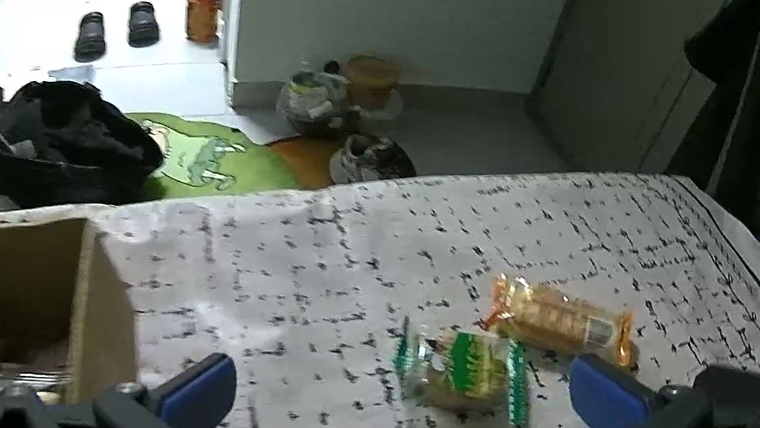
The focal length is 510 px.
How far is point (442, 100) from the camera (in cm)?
146.6
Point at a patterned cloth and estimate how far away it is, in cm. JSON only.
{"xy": [308, 273], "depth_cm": 35.2}
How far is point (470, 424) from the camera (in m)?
0.294
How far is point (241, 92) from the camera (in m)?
1.260
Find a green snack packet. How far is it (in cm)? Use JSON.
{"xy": [462, 373], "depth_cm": 29.7}
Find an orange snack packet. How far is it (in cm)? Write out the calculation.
Position in the image: (562, 321)
Edges: (556, 352), (572, 298)
Size in the image = √((572 − 556)² + (352 − 298)²) = 56 px
Real size ≈ 3.9 cm
Depth = focal length × real size ÷ size in the image = 510 × 3.9 ÷ 56 = 35.5 cm
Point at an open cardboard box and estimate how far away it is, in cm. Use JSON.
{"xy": [95, 301], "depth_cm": 20.4}
